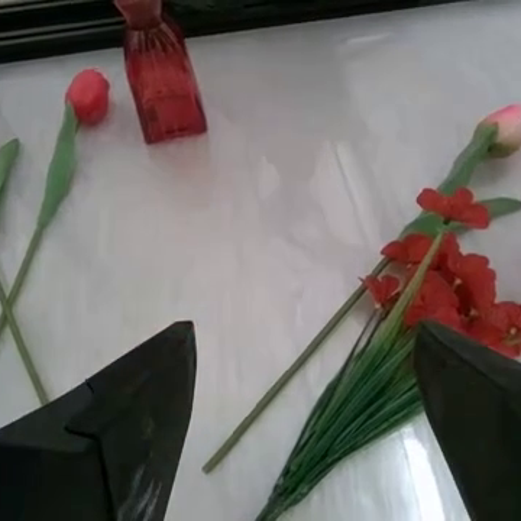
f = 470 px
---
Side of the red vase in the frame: left.
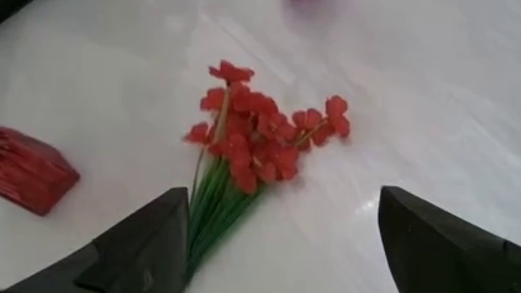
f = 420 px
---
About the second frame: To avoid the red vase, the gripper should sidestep right.
